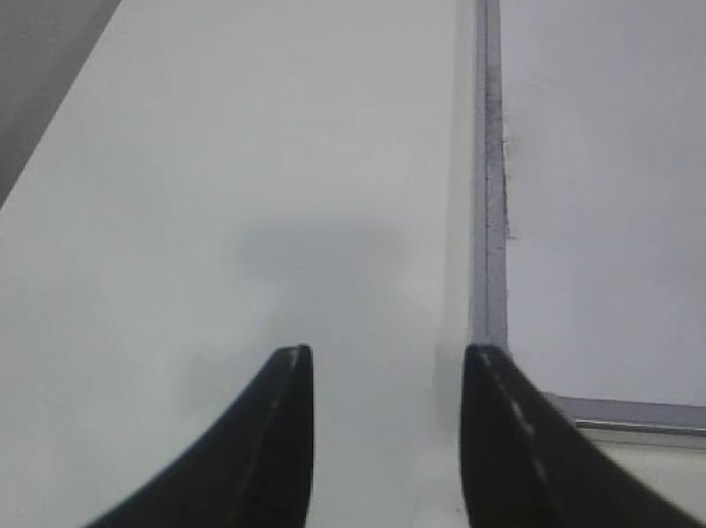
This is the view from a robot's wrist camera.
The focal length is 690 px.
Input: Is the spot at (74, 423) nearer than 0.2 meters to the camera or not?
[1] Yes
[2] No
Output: 2
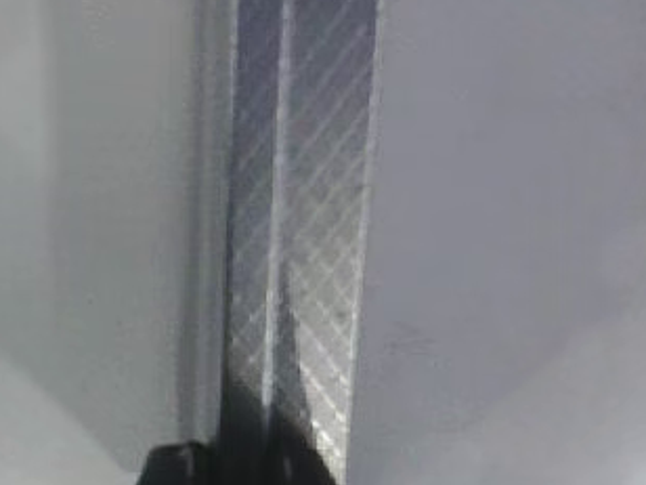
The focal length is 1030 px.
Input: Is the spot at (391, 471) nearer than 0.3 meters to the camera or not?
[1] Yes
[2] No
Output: 1
